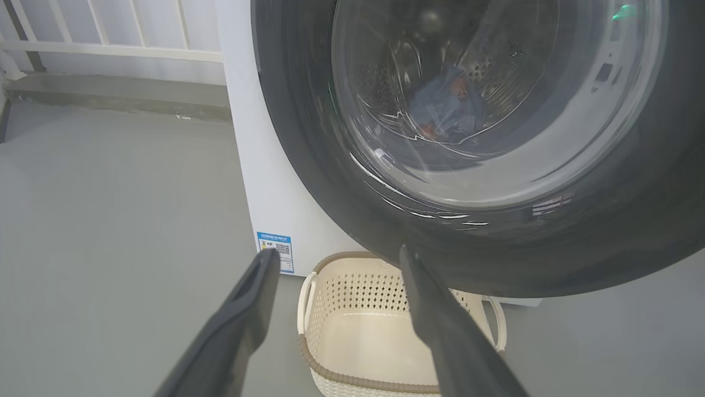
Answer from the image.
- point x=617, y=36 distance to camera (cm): 32.6
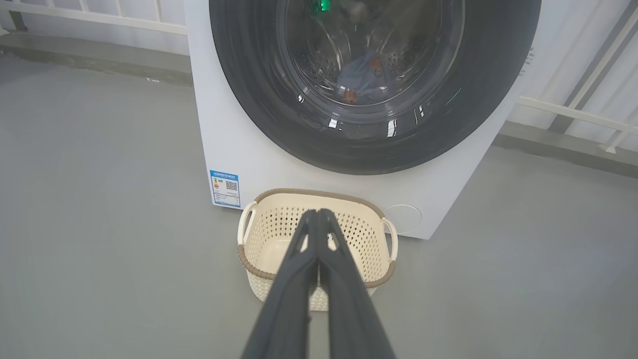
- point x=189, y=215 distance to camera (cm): 63.8
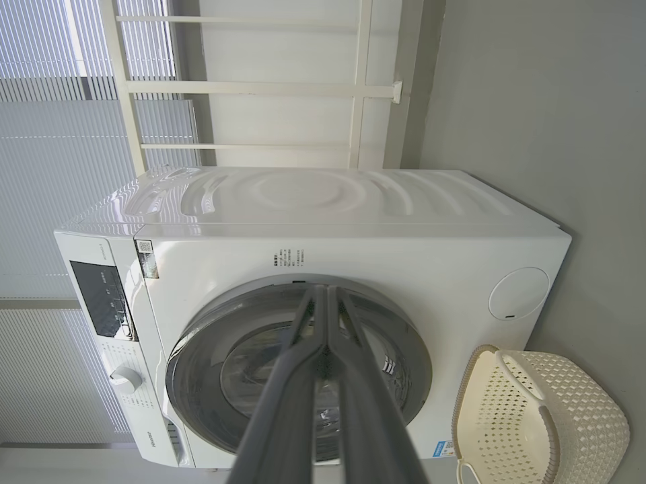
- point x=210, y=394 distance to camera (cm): 57.8
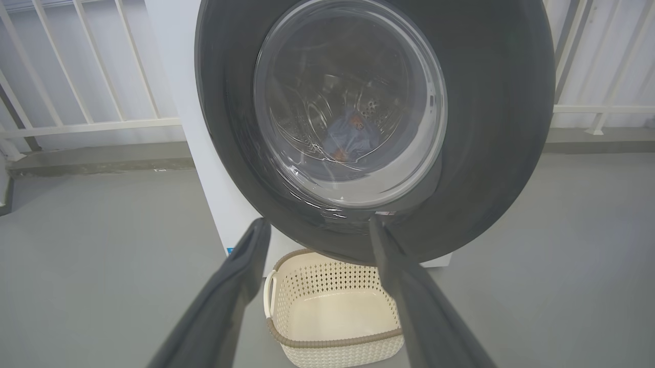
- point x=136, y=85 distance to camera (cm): 100.7
